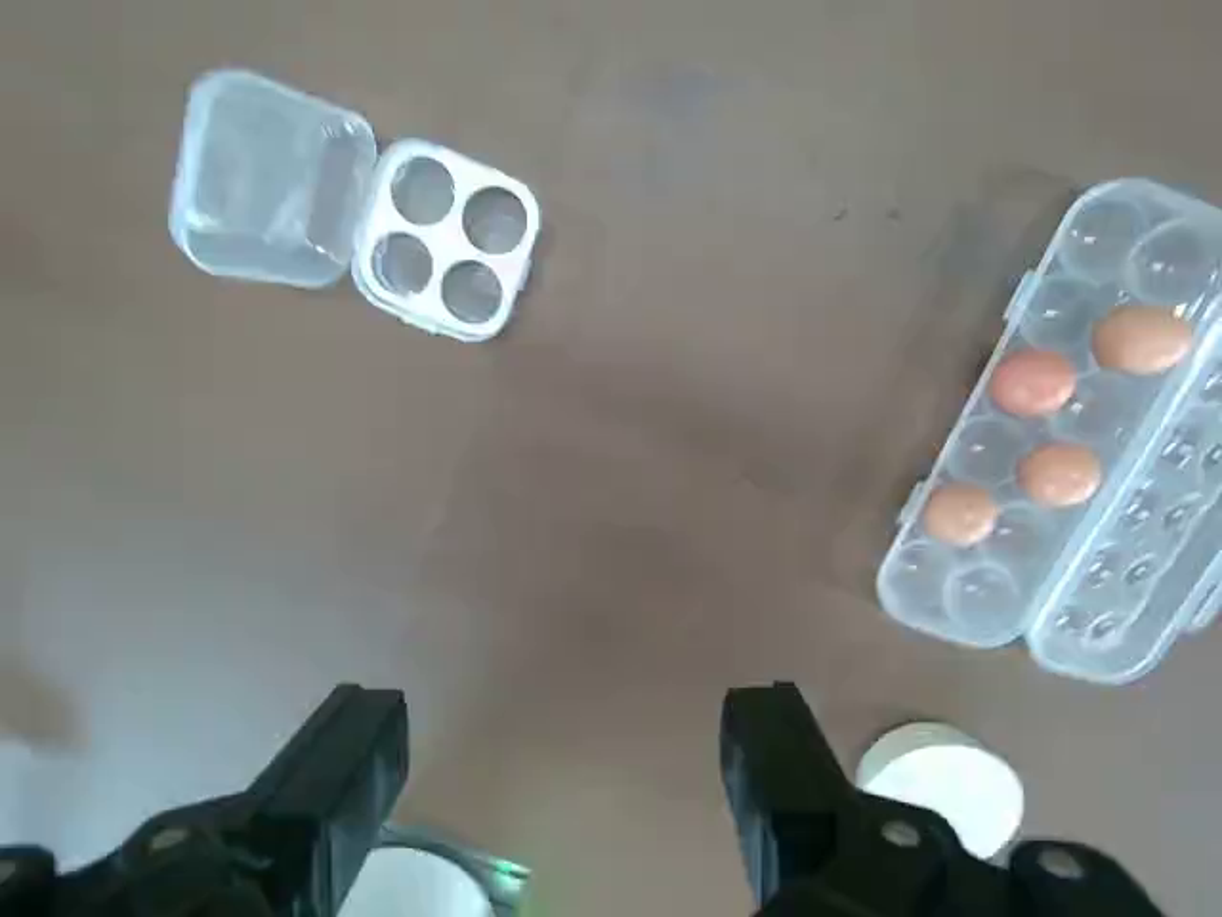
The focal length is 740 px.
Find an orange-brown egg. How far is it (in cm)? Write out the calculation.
Pixel: (1058, 472)
Edges: (1059, 444), (1059, 507)
Span in pixels = 507 − 444 = 63 px
Actual span ≈ 4.0 cm
Distance from the camera = focal length × actual span / span in pixels = 740 × 4.0 / 63 = 47.0 cm
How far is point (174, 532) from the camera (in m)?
0.558
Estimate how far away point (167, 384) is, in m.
0.521
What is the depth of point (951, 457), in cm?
48.3
